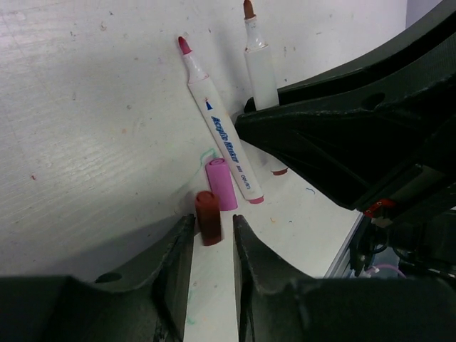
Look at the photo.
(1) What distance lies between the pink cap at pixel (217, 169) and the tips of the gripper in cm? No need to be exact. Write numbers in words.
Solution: three centimetres
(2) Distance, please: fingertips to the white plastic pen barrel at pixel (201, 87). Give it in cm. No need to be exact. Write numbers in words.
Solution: seven centimetres
